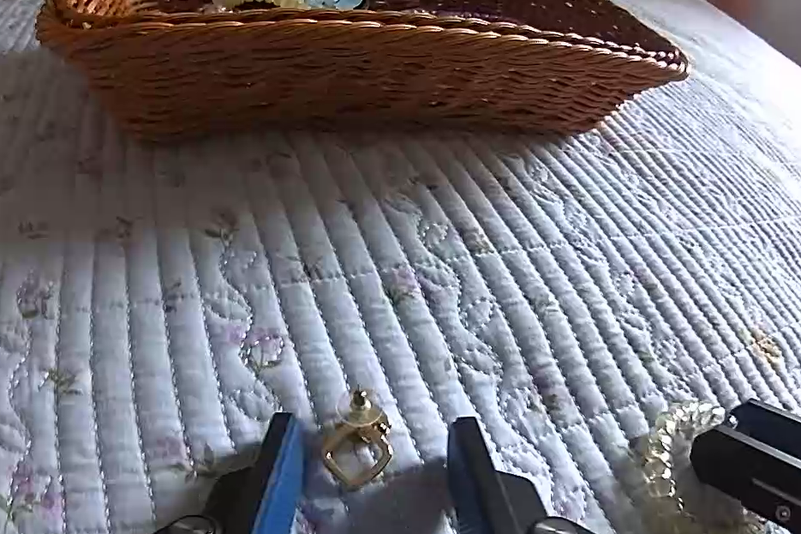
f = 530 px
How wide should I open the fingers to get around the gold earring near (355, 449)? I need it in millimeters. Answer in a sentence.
To grasp the gold earring near (355, 449), the gripper must open about 17mm.
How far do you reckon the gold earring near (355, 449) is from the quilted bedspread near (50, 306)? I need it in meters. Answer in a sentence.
Measured point to point, the gold earring near (355, 449) and the quilted bedspread near (50, 306) are 0.097m apart.
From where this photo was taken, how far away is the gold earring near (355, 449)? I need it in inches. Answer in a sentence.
The gold earring near (355, 449) has a depth from the camera of 4.9in.
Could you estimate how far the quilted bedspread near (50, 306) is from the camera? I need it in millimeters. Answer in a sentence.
Along the camera's viewing axis, the quilted bedspread near (50, 306) is 134mm out.
